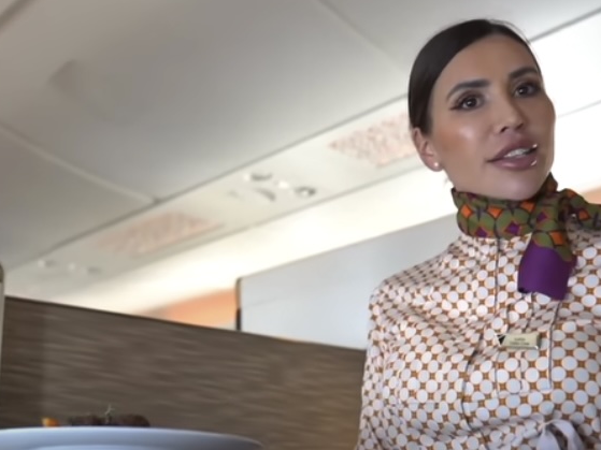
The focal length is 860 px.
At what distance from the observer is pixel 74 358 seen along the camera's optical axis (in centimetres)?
112

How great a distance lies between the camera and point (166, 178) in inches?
106

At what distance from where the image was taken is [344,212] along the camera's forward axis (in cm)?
303

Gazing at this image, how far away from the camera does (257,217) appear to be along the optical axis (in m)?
3.09

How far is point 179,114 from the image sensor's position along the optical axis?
7.51 ft

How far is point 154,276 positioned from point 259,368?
254 cm

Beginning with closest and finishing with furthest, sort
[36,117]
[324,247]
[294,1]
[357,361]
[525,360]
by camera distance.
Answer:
[525,360], [357,361], [294,1], [36,117], [324,247]

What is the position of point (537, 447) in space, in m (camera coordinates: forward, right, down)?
(0.82, 0.23, 0.21)

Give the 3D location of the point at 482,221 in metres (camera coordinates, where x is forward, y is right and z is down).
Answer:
(0.97, 0.21, 0.00)

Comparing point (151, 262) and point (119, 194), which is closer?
point (119, 194)

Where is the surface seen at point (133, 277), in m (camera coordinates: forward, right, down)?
(3.82, -0.73, 0.23)

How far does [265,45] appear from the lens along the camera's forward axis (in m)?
1.99

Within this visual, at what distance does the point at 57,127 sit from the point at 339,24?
0.88 m

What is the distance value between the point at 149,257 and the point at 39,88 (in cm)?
146

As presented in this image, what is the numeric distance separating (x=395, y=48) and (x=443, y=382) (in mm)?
1260

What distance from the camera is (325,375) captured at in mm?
1458

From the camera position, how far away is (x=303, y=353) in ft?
4.68

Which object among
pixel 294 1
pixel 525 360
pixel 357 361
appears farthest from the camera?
pixel 294 1

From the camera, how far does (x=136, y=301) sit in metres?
4.19

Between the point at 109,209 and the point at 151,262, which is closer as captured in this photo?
the point at 109,209

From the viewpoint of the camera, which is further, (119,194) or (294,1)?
(119,194)

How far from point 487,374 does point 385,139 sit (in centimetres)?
164

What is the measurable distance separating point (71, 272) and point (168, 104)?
1.66 m
